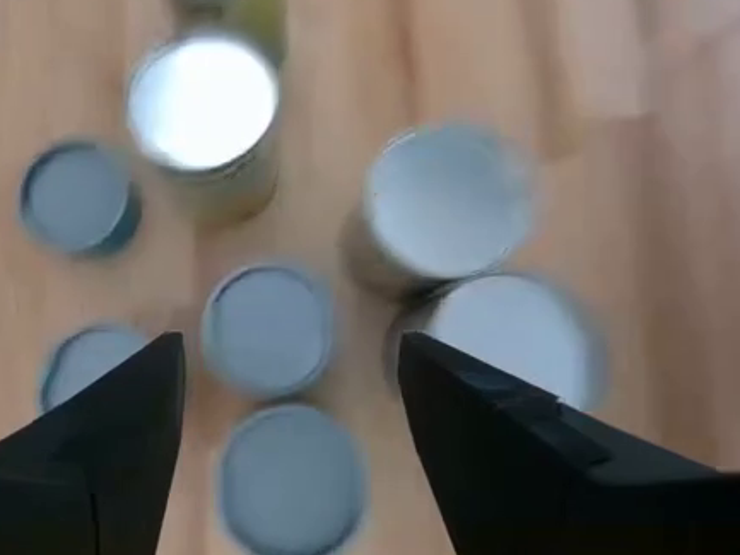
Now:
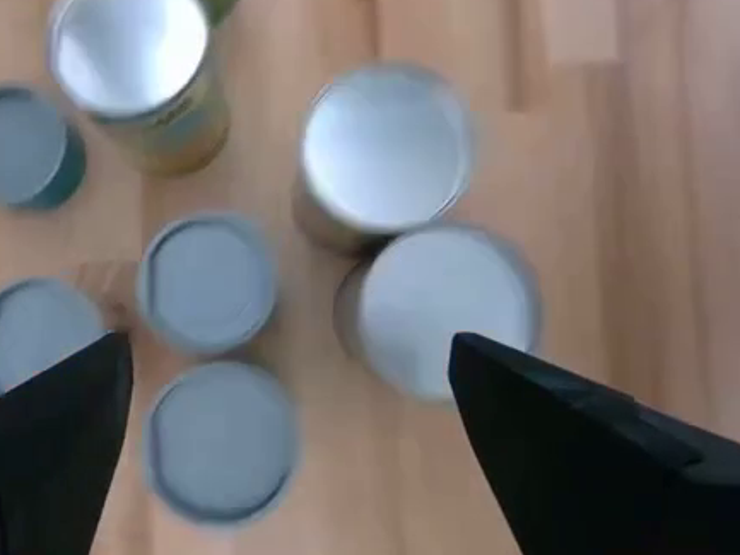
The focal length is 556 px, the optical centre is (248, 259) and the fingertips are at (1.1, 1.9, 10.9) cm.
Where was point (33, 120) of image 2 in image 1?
[97, 172]
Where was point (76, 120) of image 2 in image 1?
[139, 172]
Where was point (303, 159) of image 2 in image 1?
[365, 211]
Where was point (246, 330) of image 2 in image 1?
[309, 372]
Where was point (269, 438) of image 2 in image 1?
[338, 480]
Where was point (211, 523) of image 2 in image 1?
out of view
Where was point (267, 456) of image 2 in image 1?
[333, 499]
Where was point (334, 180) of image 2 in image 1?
[399, 229]
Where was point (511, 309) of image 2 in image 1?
[569, 359]
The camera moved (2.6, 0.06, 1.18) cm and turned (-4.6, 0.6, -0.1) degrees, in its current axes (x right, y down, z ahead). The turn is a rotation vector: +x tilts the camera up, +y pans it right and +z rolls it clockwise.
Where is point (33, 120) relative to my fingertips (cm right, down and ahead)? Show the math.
In image 1: (97, 172)
Lens distortion: small
Without the rotation = (97, 172) rotated by (4.6, -0.6, 0.1) degrees = (88, 125)
Shift in x = 88 − 33 = 55 px
Pixels from centre = 88 − 248 = -160 px
Depth = (focal length × move right − pixels from centre × move ahead) ÷ shift = (556 × 2.6 − (-160) × 1.18) ÷ 55 = (1445.6 − (-188.8)) ÷ 55 = 1634.4 ÷ 55 = 29.7 cm
Right of the camera = (x − centre x) × depth ÷ focal length = (33 − 248) × 29.7 ÷ 556 = -11.5 cm
Down from the camera = (y − centre y) × depth ÷ focal length = (120 − 259) × 29.7 ÷ 556 = -7.4 cm
Offset = (right, down, depth) − fingertips = (-11.5, -7.4, 29.7) − (1.1, 1.9, 10.9) = (-12.6, -9.3, 18.8) cm
If I closed now, would that point be between the fingertips? no
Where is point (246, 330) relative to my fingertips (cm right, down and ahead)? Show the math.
In image 1: (309, 372)
Lens distortion: small
Without the rotation = (309, 372) rotated by (4.6, -0.6, 0.1) degrees = (302, 326)
Shift in x = 302 − 246 = 56 px
Pixels from centre = 302 − 248 = 54 px
Depth = (focal length × move right − pixels from centre × move ahead) ÷ shift = (556 × 2.6 − 54 × 1.18) ÷ 56 = (1445.6 − 63.72) ÷ 56 = 1381.88 ÷ 56 = 24.7 cm
Right of the camera = (x − centre x) × depth ÷ focal length = (246 − 248) × 24.7 ÷ 556 = -0.1 cm
Down from the camera = (y − centre y) × depth ÷ focal length = (330 − 259) × 24.7 ÷ 556 = 3.2 cm
Offset = (right, down, depth) − fingertips = (-0.1, 3.2, 24.7) − (1.1, 1.9, 10.9) = (-1.2, 1.3, 13.8) cm
If I closed now, would that point be between the fingertips? no
